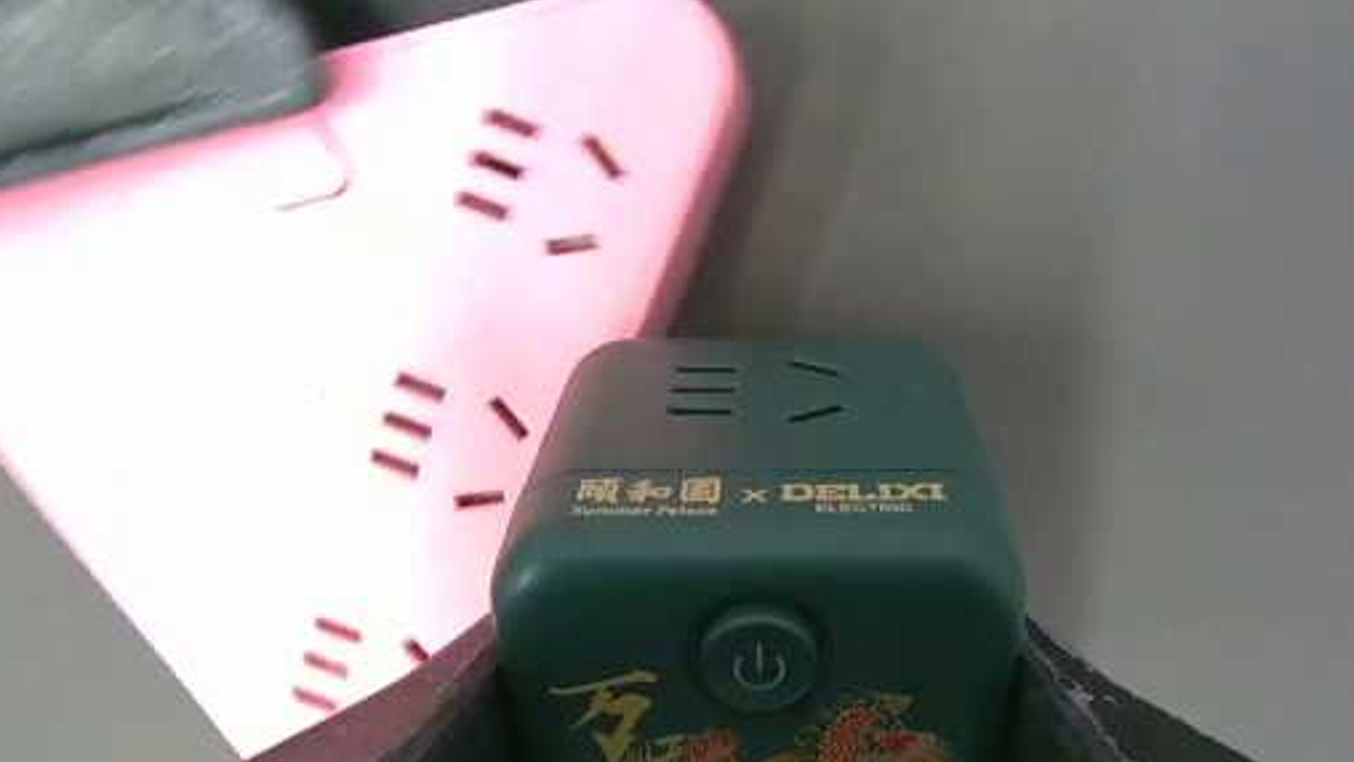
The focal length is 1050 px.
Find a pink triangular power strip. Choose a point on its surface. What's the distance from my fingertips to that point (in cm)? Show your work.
Where the fingertips would meet: pixel (767, 619), depth ≈ 14.9 cm
Pink triangular power strip: pixel (265, 361), depth ≈ 16.2 cm
Forward = object depth - fingertip depth = 16.2 - 14.9 = 1.3 cm
Right of the fingertips ≈ -7.9 cm
Down from the fingertips ≈ -3.8 cm
Distance = √(forward² + right² + down²) = √(1.3² + (-7.9)² + (-3.8)²) = 8.9 cm
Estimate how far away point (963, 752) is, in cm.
11.6
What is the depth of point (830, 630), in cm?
10.9
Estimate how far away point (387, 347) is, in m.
0.161
